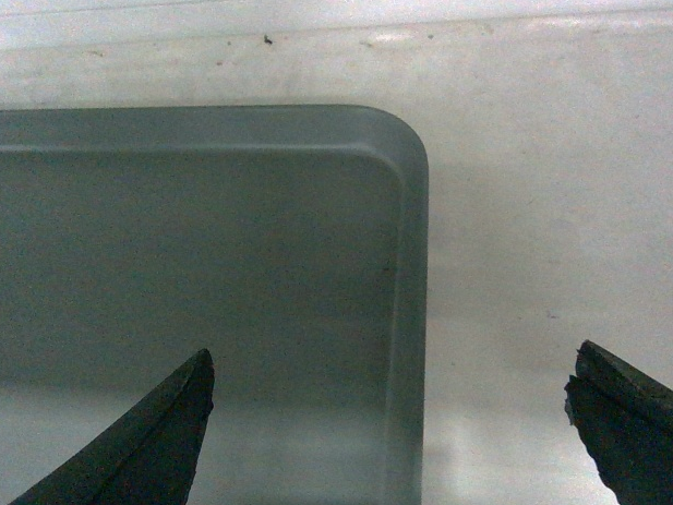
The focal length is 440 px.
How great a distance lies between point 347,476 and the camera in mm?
112

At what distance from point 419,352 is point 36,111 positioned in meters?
0.213

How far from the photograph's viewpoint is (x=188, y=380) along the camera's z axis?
0.283ft

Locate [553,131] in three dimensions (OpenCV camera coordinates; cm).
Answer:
(8.5, -4.8, 17.0)

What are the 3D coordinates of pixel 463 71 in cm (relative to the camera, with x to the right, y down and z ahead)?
(5.6, -8.1, 19.3)

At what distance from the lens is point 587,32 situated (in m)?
0.192

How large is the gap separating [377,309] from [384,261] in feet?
0.061

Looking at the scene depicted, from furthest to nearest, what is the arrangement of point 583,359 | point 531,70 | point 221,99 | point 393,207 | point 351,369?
point 221,99, point 531,70, point 393,207, point 351,369, point 583,359

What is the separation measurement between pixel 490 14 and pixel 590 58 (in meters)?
0.050

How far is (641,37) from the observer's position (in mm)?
185

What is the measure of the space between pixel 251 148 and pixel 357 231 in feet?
0.221

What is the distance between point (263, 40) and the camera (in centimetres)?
22.6

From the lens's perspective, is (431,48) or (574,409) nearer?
(574,409)

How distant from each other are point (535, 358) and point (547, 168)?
0.076 m

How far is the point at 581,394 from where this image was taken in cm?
9.3

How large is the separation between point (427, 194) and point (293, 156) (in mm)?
64

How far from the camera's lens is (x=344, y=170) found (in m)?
0.177

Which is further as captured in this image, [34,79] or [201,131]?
[34,79]

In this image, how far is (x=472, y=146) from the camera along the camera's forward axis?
172 mm

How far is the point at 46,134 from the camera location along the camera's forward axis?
21.6cm

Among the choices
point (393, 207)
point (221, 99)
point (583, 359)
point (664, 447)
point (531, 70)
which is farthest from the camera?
point (221, 99)

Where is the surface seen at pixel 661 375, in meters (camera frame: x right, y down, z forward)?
(0.091, 0.035, 0.119)
